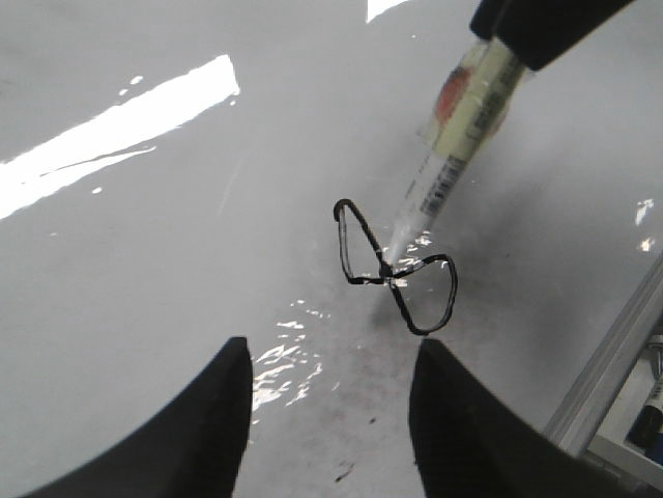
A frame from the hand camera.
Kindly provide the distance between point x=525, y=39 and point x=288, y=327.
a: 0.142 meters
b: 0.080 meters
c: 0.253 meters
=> a
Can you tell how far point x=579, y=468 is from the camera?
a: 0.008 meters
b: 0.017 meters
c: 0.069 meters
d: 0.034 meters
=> c
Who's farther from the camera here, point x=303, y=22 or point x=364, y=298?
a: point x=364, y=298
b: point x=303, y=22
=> b
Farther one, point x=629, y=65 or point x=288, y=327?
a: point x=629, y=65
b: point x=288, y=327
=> a
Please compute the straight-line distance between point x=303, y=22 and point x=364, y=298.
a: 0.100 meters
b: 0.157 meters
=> b
